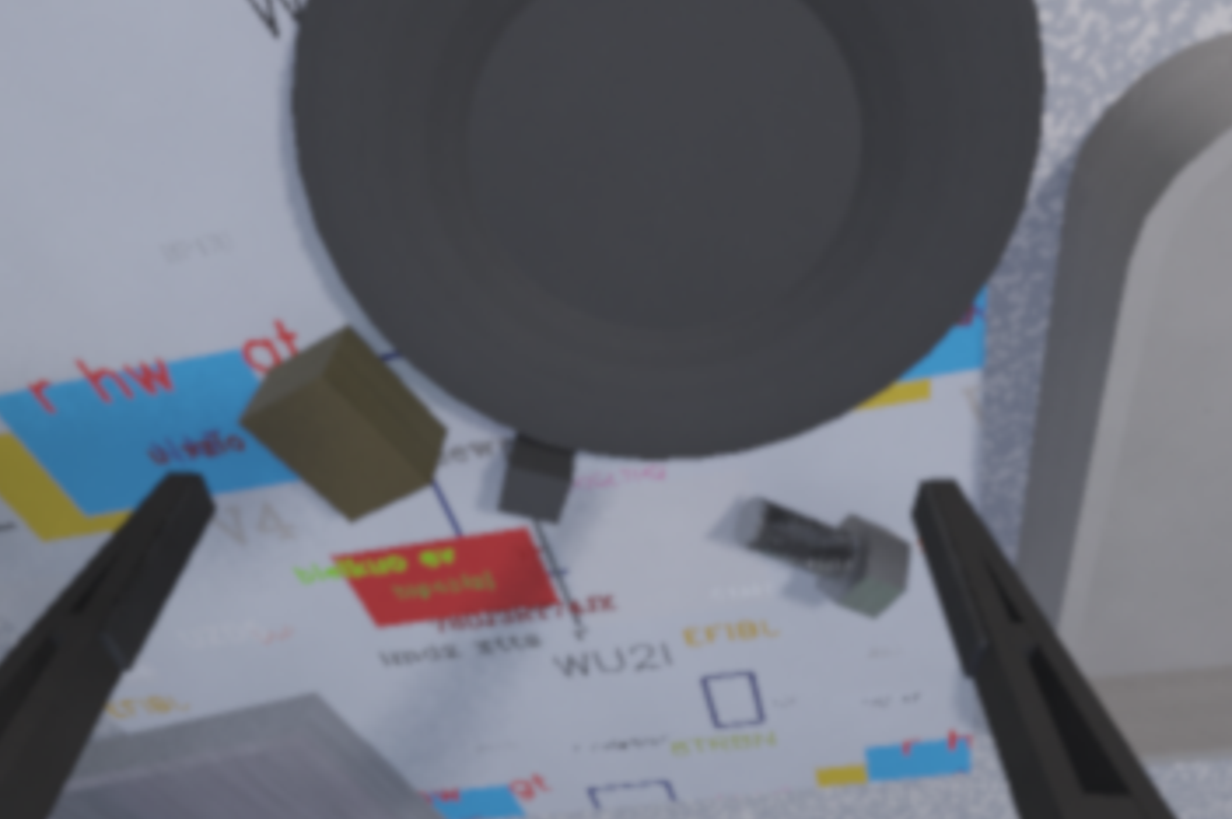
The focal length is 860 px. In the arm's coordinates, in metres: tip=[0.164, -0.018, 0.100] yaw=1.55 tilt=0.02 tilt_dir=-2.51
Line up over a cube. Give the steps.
Cube: pixel (537, 481)
Going straight down, the gripper lands at: (597, 199)
Offset right in the picture ≈ -0.016 m
Offset up in the picture ≈ -0.074 m
Picture right, in the arm's axes = (cos(yaw), sin(yaw)) = (cos(1.55), sin(1.55)) = (0.021, 1.000)
Picture up, in the arm's axes = (-sin(yaw), cos(yaw)) = (-1.000, 0.021)
Move = offset right × picture right + offset up × picture up = -0.016 × (0.021, 1.000) + (-0.074) × (-1.000, 0.021) = (0.074, -0.018) m
New position = tip + move = (0.164, -0.018) + (0.074, -0.018) = (0.238, -0.036) m
Length of the move = √(0.074² + (-0.018)²) = 0.076 m
Lined up before the move (within 0.02 m)? 0.076 ≥ 0.02, so no
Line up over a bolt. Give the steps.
Bolt: pixel (841, 558)
Going straight down, the gripper lands at: (597, 199)
Offset right in the picture ≈ 0.069 m
Offset up in the picture ≈ -0.103 m
Picture right, in the arm's axes = (cos(yaw), sin(yaw)) = (cos(1.55), sin(1.55)) = (0.021, 1.000)
Picture up, in the arm's axes = (-sin(yaw), cos(yaw)) = (-1.000, 0.021)
Move = offset right × picture right + offset up × picture up = 0.069 × (0.021, 1.000) + (-0.103) × (-1.000, 0.021) = (0.104, 0.067) m
New position = tip + move = (0.164, -0.018) + (0.104, 0.067) = (0.268, 0.049) m
Length of the move = √(0.104² + 0.067²) = 0.124 m
Lined up before the move (within 0.02 m)? 0.124 ≥ 0.02, so no
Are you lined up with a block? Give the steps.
Block: pixel (348, 425)
Going straight down, the gripper lands at: (597, 199)
Offset right in the picture ≈ -0.061 m
Offset up in the picture ≈ -0.052 m
Picture right, in the arm's axes = (cos(yaw), sin(yaw)) = (cos(1.55), sin(1.55)) = (0.021, 1.000)
Picture up, in the arm's axes = (-sin(yaw), cos(yaw)) = (-1.000, 0.021)
Move = offset right × picture right + offset up × picture up = -0.061 × (0.021, 1.000) + (-0.052) × (-1.000, 0.021) = (0.051, -0.062) m
New position = tip + move = (0.164, -0.018) + (0.051, -0.062) = (0.215, -0.080) m
Length of the move = √(0.051² + (-0.062)²) = 0.080 m
Lined up (within 0.02 m)? 0.080 ≥ 0.02, so no
